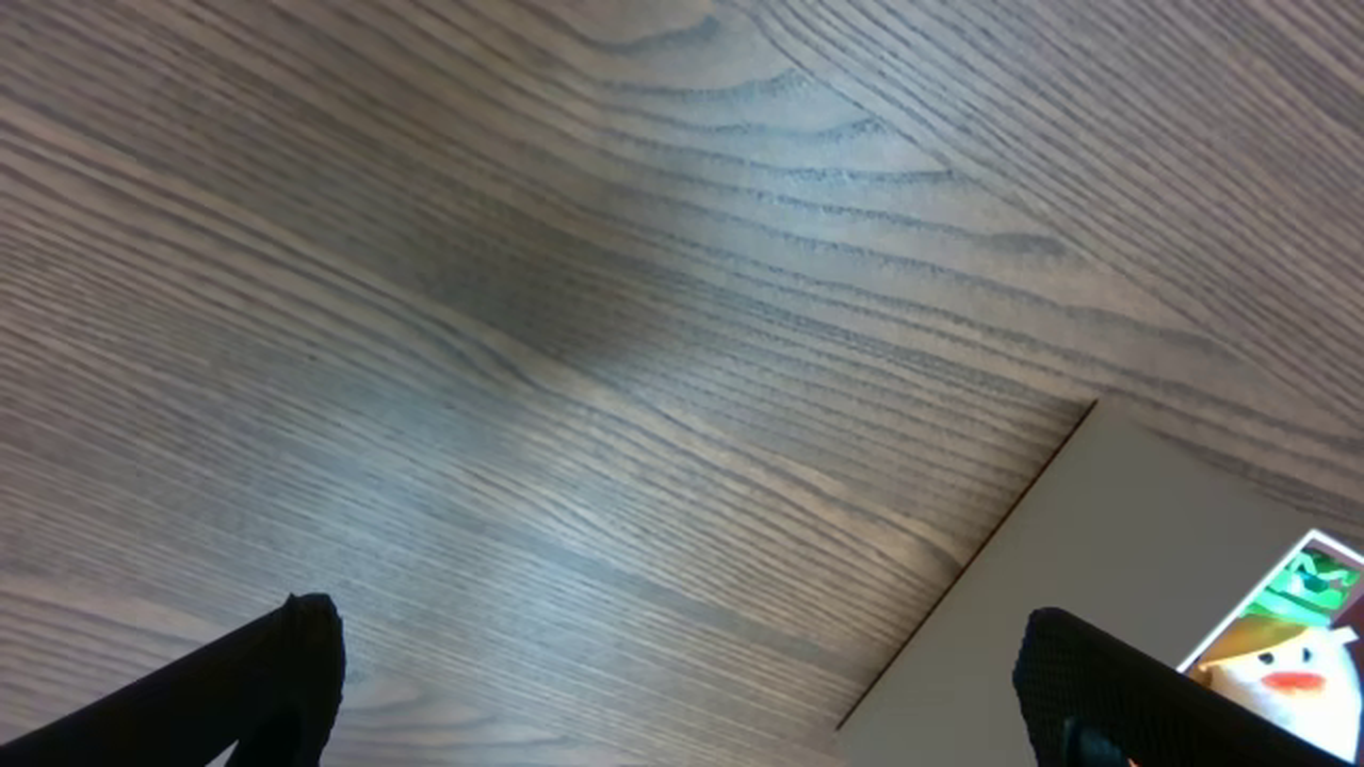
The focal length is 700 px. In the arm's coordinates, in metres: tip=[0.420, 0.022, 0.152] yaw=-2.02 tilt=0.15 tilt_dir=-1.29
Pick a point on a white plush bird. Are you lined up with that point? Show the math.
White plush bird: at (1290, 680)
Going straight down, the gripper lands at: (631, 325)
Gap right in the picture ≈ 0.260 m
Gap up in the picture ≈ -0.140 m
Picture right, in the arm's axes = (cos(yaw), sin(yaw)) = (cos(-2.02), sin(-2.02)) = (-0.434, -0.901)
Picture up, in the arm's axes = (-sin(yaw), cos(yaw)) = (0.901, -0.434)
Move = gap right × picture right + gap up × picture up = 0.260 × (-0.434, -0.901) + (-0.140) × (0.901, -0.434) = (-0.239, -0.174) m
New position = tip + move = (0.420, 0.022) + (-0.239, -0.174) = (0.181, -0.152) m
Distance to move = √((-0.239)² + (-0.174)²) = 0.296 m
Lined up (within 0.02 m)? 0.296 ≥ 0.02, so no
